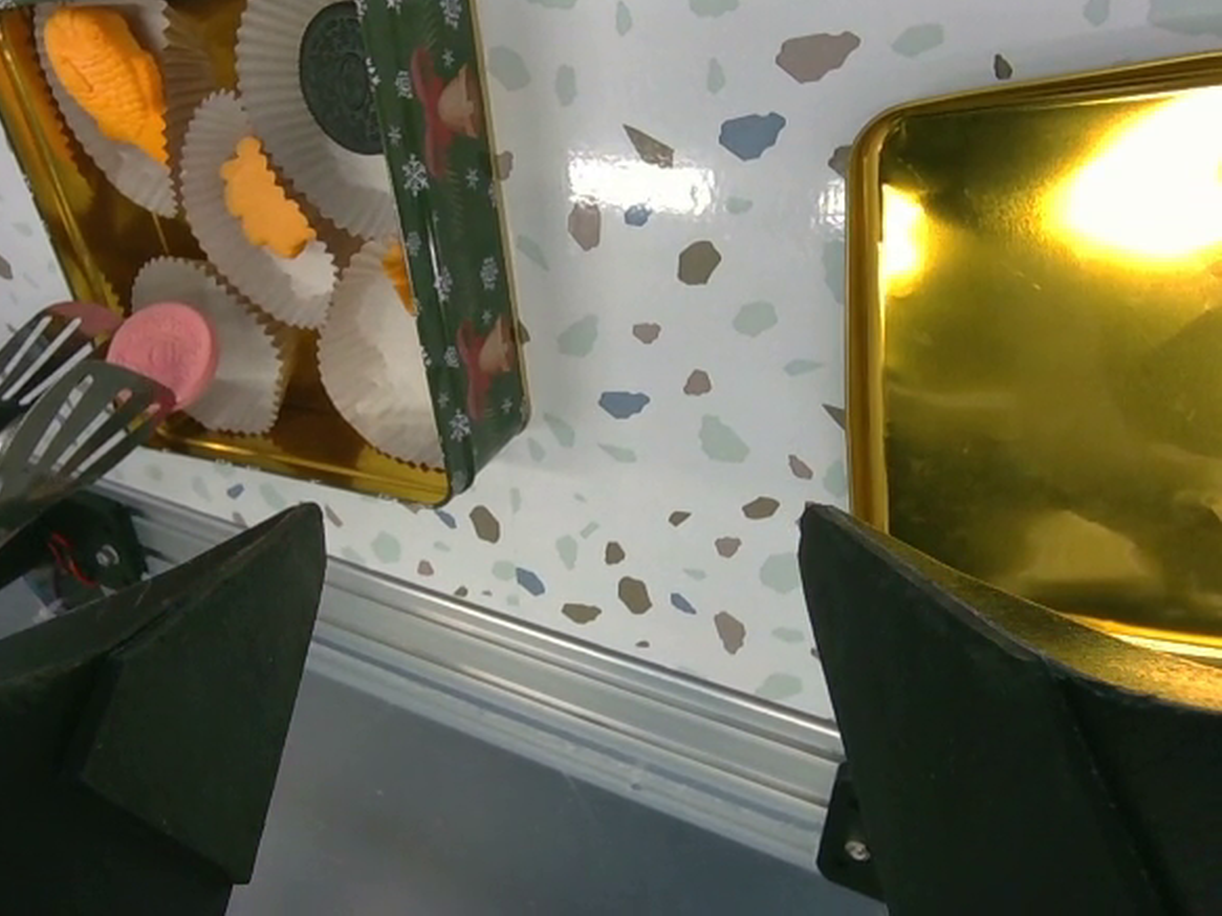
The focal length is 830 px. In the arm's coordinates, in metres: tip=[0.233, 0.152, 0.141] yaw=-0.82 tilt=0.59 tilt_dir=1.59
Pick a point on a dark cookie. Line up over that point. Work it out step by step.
Dark cookie: pixel (338, 53)
Going straight down, the gripper lands at: (755, 299)
Gap right in the picture: about -0.133 m
Gap up in the picture: about 0.067 m
Picture right, in the arm's axes = (cos(yaw), sin(yaw)) = (cos(-0.82), sin(-0.82)) = (0.682, -0.731)
Picture up, in the arm's axes = (-sin(yaw), cos(yaw)) = (0.731, 0.682)
Move = gap right * picture right + gap up * picture up = -0.133 * (0.682, -0.731) + 0.067 * (0.731, 0.682) = (-0.042, 0.143) m
New position = tip + move = (0.233, 0.152) + (-0.042, 0.143) = (0.191, 0.295) m
Length of the move = sqrt((-0.042)^2 + 0.143^2) = 0.149 m
Lined up before the move (within 0.02 m)? 0.149 >= 0.02, so no
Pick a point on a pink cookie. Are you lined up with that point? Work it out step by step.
Pink cookie: pixel (164, 349)
Going straight down, the gripper lands at: (755, 299)
Gap right in the picture: about -0.216 m
Gap up in the picture: about -0.039 m
Picture right, in the arm's axes = (cos(yaw), sin(yaw)) = (cos(-0.82), sin(-0.82)) = (0.682, -0.731)
Picture up, in the arm's axes = (-sin(yaw), cos(yaw)) = (0.731, 0.682)
Move = gap right * picture right + gap up * picture up = -0.216 * (0.682, -0.731) + (-0.039) * (0.731, 0.682) = (-0.176, 0.131) m
New position = tip + move = (0.233, 0.152) + (-0.176, 0.131) = (0.057, 0.283) m
Length of the move = sqrt((-0.176)^2 + 0.131^2) = 0.219 m
Lined up (within 0.02 m)? 0.219 >= 0.02, so no
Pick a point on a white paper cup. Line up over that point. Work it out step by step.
White paper cup: pixel (242, 355)
Going straight down, the gripper lands at: (755, 299)
Gap right in the picture: about -0.197 m
Gap up in the picture: about -0.046 m
Picture right, in the arm's axes = (cos(yaw), sin(yaw)) = (cos(-0.82), sin(-0.82)) = (0.682, -0.731)
Picture up, in the arm's axes = (-sin(yaw), cos(yaw)) = (0.731, 0.682)
Move = gap right * picture right + gap up * picture up = -0.197 * (0.682, -0.731) + (-0.046) * (0.731, 0.682) = (-0.168, 0.113) m
New position = tip + move = (0.233, 0.152) + (-0.168, 0.113) = (0.065, 0.265) m
Length of the move = sqrt((-0.168)^2 + 0.113^2) = 0.202 m
Lined up before the move (within 0.02 m)? 0.202 >= 0.02, so no
